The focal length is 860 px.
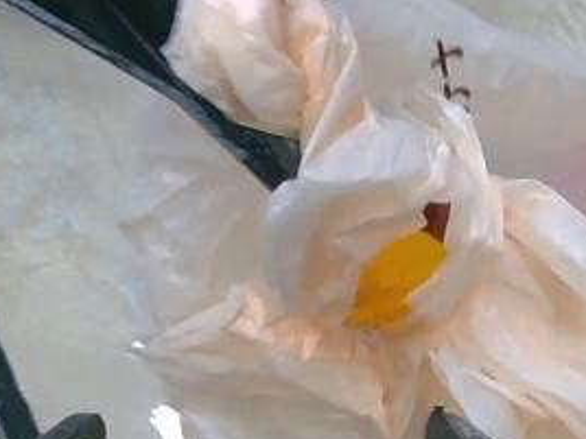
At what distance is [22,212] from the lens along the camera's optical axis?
0.450 meters

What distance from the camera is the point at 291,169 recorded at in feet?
0.451

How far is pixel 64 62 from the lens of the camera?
0.487 meters

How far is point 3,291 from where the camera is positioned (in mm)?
432

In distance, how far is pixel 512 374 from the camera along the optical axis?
0.132 metres

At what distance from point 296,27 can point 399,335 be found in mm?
50

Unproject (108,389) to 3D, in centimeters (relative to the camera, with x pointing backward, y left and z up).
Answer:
(-39.5, 8.7, -8.0)

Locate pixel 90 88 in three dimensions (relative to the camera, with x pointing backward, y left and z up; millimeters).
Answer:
(-474, 110, 70)

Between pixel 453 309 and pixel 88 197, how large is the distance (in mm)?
335

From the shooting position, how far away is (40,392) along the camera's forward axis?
40.3 centimetres

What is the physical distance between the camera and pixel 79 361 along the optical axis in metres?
0.405

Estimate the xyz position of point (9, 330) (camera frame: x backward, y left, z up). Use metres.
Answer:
(-0.421, 0.141, -0.056)

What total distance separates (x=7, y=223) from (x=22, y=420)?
0.355ft

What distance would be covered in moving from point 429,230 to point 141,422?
0.931ft

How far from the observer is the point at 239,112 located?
0.420 feet

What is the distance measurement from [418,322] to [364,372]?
2.0 centimetres

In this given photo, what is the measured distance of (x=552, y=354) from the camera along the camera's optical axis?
0.134 meters
